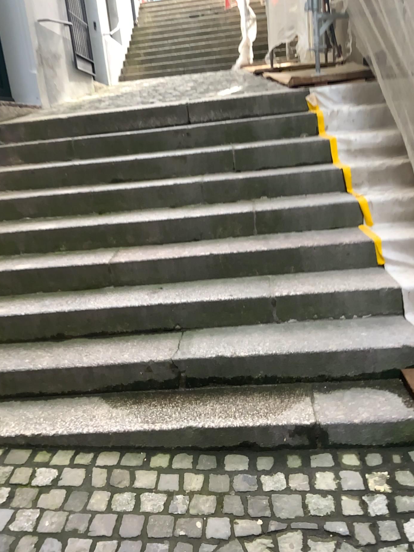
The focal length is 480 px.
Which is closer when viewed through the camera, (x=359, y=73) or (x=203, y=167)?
(x=203, y=167)

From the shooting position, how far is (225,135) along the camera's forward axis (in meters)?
3.68

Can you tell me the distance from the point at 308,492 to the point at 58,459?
3.33ft

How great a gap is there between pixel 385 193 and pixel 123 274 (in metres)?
1.67

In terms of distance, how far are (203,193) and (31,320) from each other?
4.47ft

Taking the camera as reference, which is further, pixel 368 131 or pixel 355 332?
pixel 368 131

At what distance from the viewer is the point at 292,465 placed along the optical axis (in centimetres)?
189

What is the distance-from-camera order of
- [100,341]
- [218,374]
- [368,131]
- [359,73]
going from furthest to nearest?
[359,73]
[368,131]
[100,341]
[218,374]

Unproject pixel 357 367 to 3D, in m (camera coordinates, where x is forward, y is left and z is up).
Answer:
(2.18, -0.68, -0.42)

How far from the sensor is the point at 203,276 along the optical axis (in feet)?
8.88

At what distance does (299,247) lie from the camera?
271 cm

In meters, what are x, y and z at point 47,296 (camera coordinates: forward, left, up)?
(2.76, 0.92, -0.12)

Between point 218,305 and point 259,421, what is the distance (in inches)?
26.8

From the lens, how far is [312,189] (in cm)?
305

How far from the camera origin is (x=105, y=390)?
2.31 m

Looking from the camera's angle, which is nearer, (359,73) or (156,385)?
(156,385)

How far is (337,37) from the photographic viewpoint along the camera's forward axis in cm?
395

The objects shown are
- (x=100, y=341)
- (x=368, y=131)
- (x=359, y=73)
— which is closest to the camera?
(x=100, y=341)

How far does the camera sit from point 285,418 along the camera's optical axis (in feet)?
6.58

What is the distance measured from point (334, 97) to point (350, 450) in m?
2.71

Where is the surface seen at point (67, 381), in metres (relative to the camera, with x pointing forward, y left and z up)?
(2.33, 0.68, -0.51)

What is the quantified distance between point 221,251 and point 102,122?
1834mm

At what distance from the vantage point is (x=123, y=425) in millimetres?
2076
